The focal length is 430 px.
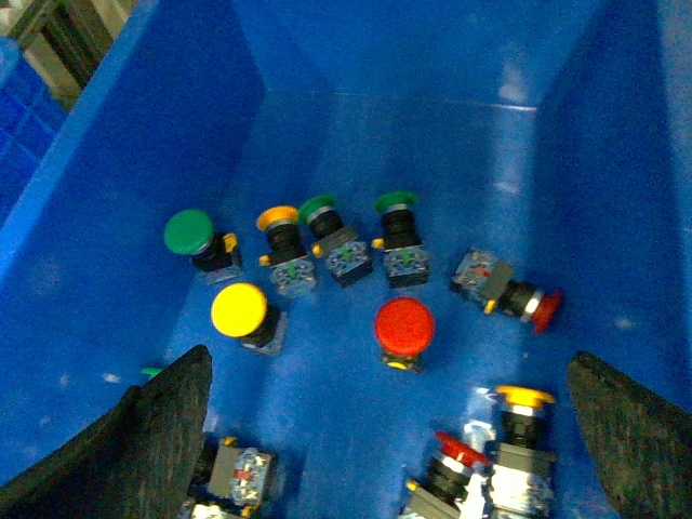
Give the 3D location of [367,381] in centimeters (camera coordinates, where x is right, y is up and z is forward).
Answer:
(1.6, -8.8, 33.1)

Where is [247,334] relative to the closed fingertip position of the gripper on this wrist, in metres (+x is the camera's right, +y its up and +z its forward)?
(-0.077, -0.026, 0.195)

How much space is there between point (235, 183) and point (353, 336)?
19.9 cm

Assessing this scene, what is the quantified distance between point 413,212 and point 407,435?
0.18 m

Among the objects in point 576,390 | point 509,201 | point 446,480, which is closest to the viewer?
point 576,390

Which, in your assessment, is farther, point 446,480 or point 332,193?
point 332,193

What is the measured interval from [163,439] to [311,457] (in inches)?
10.20

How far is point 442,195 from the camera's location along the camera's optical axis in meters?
0.40

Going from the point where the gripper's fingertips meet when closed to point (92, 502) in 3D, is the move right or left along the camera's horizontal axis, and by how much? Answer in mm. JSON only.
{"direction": "left", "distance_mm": 44}

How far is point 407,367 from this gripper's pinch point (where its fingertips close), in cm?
21.0

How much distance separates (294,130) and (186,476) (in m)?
0.40

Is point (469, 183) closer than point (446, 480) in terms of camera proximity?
No

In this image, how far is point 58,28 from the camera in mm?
728

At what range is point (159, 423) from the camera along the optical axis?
75 mm

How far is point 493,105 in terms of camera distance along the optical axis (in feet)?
1.40

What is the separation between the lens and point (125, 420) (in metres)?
0.07

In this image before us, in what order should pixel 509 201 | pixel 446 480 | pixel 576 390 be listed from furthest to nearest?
1. pixel 509 201
2. pixel 446 480
3. pixel 576 390

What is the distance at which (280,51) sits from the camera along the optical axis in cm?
41.4

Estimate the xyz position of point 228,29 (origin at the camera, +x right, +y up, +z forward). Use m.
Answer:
(-0.103, 0.207, 0.376)

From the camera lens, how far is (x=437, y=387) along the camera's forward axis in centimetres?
32.2

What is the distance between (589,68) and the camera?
1.118 ft

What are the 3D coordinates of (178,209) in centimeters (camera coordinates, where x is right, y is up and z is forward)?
(-13.7, 4.6, 35.1)

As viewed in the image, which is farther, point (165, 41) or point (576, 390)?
point (165, 41)

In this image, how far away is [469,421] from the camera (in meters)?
0.31

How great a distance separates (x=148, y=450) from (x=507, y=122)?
430 millimetres

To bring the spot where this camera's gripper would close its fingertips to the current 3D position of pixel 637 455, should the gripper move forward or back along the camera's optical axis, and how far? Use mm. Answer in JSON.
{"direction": "back", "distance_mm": 23}

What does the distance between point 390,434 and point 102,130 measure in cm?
27.8
